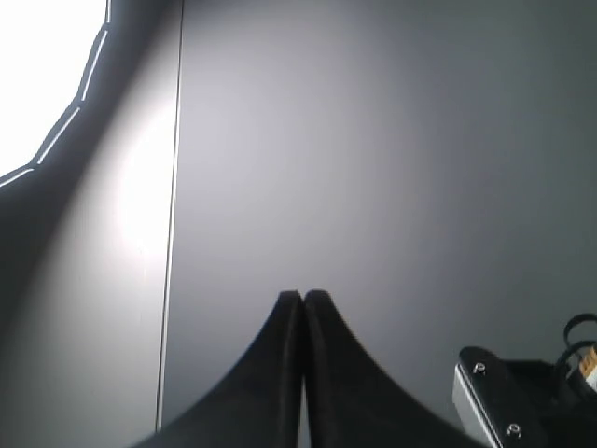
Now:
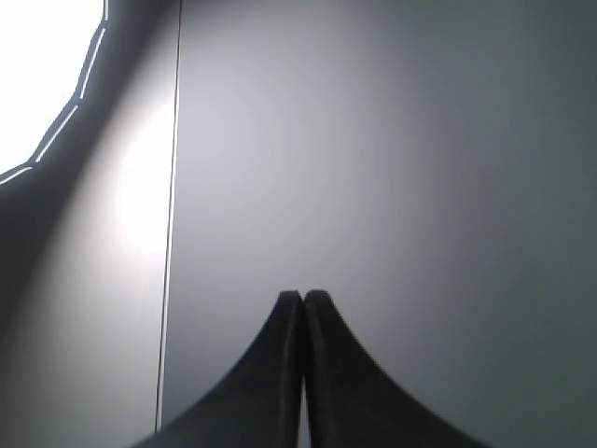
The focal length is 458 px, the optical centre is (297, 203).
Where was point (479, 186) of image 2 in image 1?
[481, 188]
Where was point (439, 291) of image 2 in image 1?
[441, 294]
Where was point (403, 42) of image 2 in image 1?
[405, 44]
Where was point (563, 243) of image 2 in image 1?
[566, 245]
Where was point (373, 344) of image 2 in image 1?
[374, 347]
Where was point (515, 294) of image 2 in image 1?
[517, 297]
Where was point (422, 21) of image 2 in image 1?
[423, 23]
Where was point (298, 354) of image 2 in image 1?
on the gripper
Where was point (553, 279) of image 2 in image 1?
[556, 282]
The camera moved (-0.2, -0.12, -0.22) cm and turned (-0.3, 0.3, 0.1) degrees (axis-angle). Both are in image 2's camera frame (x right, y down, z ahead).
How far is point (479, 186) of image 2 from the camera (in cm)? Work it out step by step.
Match in image 1: (481, 188)
Lens distortion: small
Without the rotation = (481, 188) rotated by (0.3, -0.3, -0.1) degrees = (478, 185)
Shift in x = 478 - 479 = -1 px, too small to triangulate
Estimated depth ≈ 89.4 cm
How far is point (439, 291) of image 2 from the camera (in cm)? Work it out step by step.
Match in image 1: (441, 294)
Lens distortion: small
Without the rotation = (441, 294) rotated by (0.3, -0.3, -0.1) degrees = (438, 291)
Shift in x = 438 - 439 = -1 px, too small to triangulate
Estimated depth ≈ 88.0 cm
